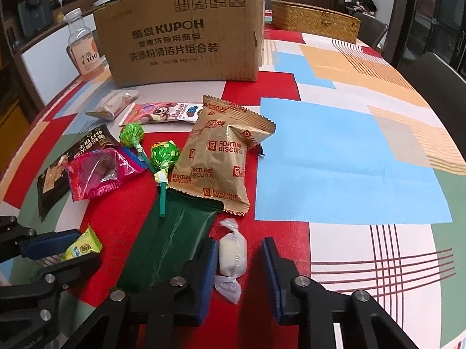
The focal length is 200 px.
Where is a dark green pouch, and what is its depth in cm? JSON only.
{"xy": [167, 241], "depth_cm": 12.2}
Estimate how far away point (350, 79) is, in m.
0.271
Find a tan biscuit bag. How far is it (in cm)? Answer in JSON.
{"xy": [209, 168], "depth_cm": 13.6}
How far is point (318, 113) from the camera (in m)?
0.208
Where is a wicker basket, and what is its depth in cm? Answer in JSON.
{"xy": [292, 16], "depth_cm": 39.4}
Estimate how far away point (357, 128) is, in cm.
19.6
